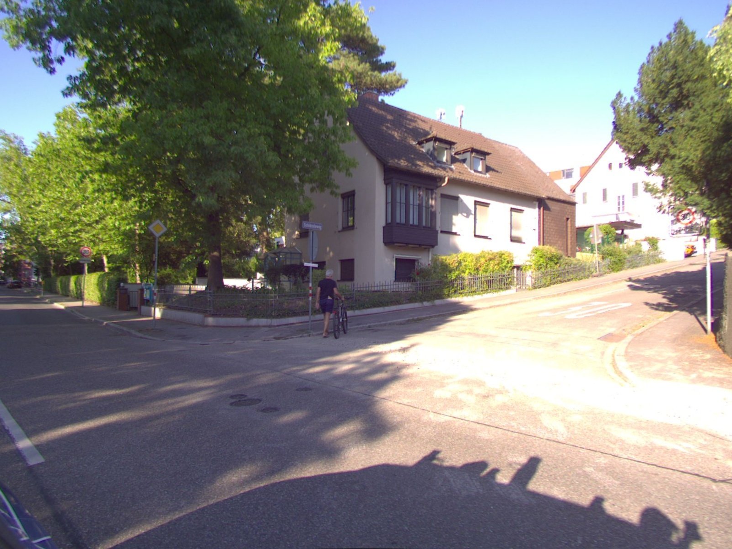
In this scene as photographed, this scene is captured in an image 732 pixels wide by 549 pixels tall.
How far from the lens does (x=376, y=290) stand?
20392 millimetres

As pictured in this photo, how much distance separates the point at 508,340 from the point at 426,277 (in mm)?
8612

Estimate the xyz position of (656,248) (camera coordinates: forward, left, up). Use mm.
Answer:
(31721, -20234, 1787)

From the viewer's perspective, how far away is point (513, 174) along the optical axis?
28.0 meters

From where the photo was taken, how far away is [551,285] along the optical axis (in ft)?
77.2

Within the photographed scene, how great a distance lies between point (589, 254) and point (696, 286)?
41.8 feet

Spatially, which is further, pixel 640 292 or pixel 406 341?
pixel 640 292

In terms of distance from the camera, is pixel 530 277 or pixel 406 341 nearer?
pixel 406 341

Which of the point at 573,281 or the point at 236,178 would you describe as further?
the point at 573,281

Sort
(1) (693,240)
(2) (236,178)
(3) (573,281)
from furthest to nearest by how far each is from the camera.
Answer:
(1) (693,240), (3) (573,281), (2) (236,178)

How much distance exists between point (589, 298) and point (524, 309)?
353 cm

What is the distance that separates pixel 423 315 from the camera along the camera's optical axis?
15679 mm

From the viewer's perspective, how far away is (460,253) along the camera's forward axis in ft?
66.5

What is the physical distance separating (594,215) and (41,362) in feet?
146

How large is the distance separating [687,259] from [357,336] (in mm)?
30987

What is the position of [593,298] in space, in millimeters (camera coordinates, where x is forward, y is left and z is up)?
(17269, -8594, -879)

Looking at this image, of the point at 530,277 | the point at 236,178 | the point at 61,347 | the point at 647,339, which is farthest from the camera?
the point at 530,277

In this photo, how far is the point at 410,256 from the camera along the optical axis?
842 inches

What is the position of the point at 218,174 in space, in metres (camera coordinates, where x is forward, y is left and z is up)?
(12.36, 4.00, 2.63)

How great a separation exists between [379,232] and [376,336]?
9.85 meters

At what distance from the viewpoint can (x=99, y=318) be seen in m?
20.7

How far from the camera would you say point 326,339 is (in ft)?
37.6

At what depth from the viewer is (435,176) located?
21.7m
